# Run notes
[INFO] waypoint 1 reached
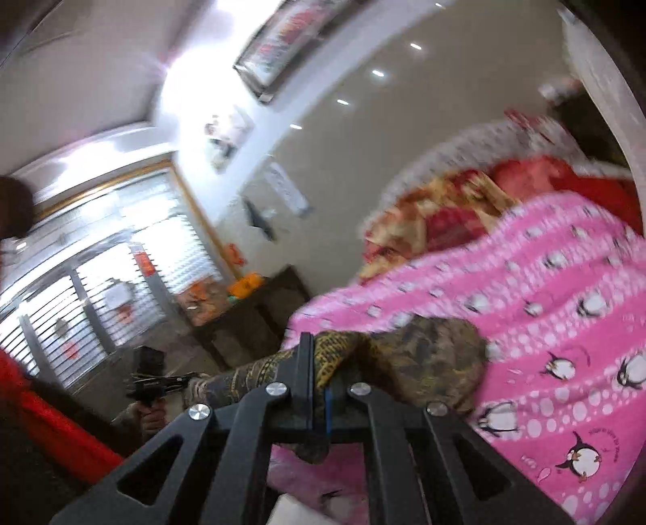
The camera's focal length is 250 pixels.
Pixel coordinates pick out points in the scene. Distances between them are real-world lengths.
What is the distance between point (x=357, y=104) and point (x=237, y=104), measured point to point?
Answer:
It's about 3.7 feet.
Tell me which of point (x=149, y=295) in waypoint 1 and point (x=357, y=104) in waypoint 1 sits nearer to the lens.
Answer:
Point (x=357, y=104) in waypoint 1 is in front.
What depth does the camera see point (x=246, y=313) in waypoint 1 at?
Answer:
Estimated at 6.1 feet.
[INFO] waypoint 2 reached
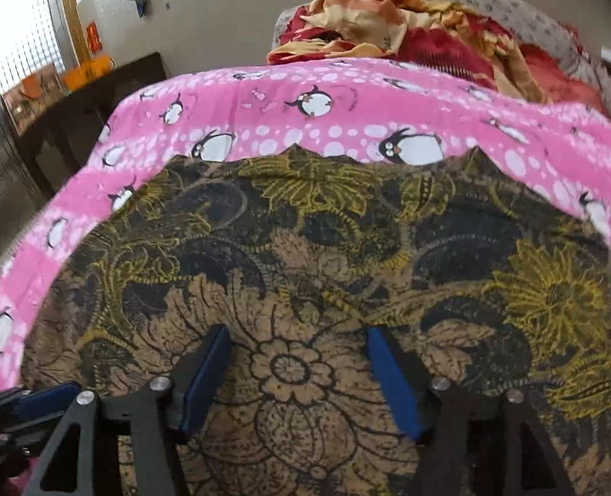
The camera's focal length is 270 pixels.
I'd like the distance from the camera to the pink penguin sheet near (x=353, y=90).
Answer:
Approximately 0.7 feet.
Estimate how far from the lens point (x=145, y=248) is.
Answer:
Depth: 0.5 feet.
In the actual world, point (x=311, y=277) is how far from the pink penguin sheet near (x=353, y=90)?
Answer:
Close to 0.6 feet.
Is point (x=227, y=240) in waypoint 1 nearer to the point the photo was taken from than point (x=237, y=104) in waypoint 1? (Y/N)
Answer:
N
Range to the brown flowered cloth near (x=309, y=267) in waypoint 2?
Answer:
Maybe 0.4 feet.
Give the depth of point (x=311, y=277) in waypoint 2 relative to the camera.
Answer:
That's 0.4 feet.
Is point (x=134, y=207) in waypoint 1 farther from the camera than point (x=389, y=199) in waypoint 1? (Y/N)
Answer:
Y
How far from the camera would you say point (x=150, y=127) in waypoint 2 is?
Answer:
That's 1.0 feet.
